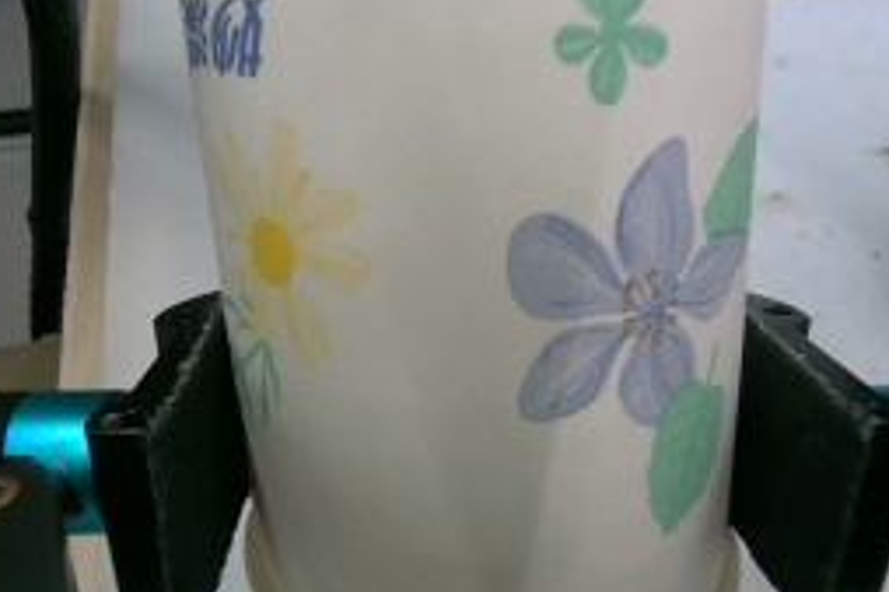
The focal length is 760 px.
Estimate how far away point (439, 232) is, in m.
0.068
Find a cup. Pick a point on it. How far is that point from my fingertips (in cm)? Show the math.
Where the fingertips would meet: at (471, 443), depth ≈ 11.2 cm
Cup: at (477, 127), depth ≈ 6.5 cm
Ahead = object depth − fingertip depth = 6.5 − 11.2 = -4.7 cm
Right of the fingertips ≈ -0.3 cm
Down from the fingertips ≈ -3.0 cm
Distance = √(ahead² + right² + down²) = √((-4.7)² + (-0.3)² + (-3.0)²) = 5.6 cm
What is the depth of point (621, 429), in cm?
7.6
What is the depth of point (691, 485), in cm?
8.4
